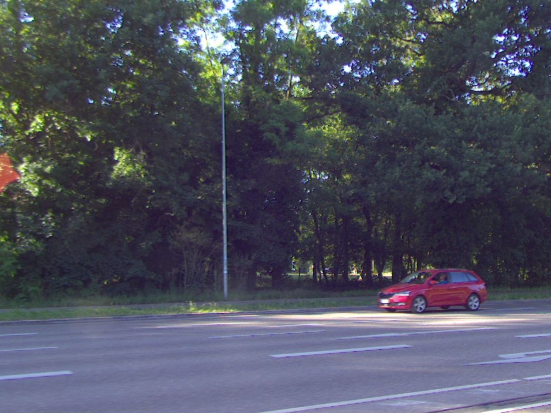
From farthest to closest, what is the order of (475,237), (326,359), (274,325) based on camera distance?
(475,237) → (274,325) → (326,359)

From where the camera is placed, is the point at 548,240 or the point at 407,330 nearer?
the point at 407,330

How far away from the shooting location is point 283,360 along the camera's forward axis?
329 inches

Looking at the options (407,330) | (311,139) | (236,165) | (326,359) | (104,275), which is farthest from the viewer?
(236,165)

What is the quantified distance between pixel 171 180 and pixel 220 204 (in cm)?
392

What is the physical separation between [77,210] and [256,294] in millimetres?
8320

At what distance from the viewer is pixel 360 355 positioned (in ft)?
28.9

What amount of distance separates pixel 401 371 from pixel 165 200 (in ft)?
65.6

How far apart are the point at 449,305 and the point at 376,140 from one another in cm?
747

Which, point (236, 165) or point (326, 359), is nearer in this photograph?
point (326, 359)

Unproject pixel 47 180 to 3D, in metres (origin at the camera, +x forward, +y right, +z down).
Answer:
(20.15, -7.96, -0.87)

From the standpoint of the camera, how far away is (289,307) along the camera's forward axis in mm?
20526

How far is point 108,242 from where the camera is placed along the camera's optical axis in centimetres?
2339

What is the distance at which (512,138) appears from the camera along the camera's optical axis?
877 inches

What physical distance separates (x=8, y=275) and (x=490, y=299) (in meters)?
18.4

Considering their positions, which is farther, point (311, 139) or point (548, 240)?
point (548, 240)

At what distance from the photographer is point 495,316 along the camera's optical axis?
15789 mm

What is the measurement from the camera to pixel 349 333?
1185 centimetres

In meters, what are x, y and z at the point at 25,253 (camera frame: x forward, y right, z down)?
(22.30, -9.75, 1.78)

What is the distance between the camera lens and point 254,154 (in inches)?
1106

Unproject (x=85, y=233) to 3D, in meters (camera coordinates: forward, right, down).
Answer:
(23.25, -7.73, 1.09)

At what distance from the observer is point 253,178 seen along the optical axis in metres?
26.6

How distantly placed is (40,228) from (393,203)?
32445mm
